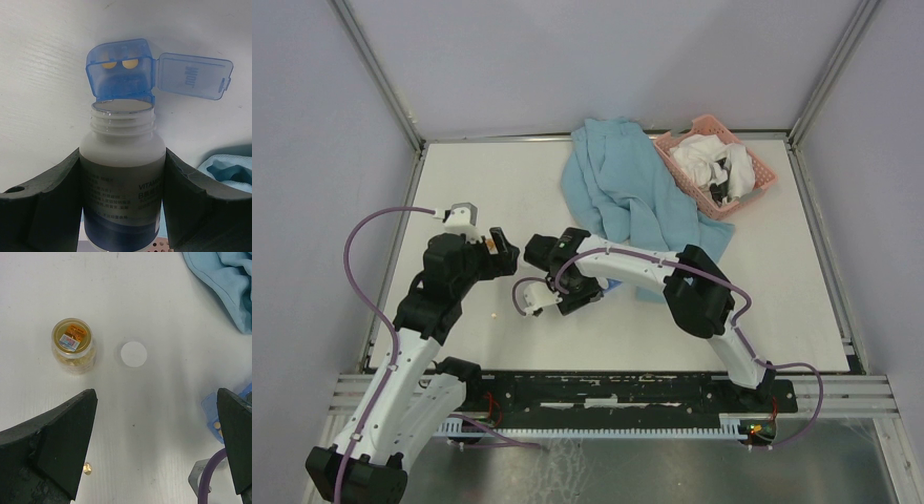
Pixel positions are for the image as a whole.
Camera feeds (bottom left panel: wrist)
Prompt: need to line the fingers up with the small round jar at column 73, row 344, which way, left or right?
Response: Left.

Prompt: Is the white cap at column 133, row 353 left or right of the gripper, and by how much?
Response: Left by 3.4 centimetres.

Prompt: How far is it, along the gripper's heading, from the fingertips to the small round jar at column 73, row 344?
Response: ~8.0 centimetres.

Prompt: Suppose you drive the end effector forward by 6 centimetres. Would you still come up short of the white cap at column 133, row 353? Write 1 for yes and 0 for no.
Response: 1

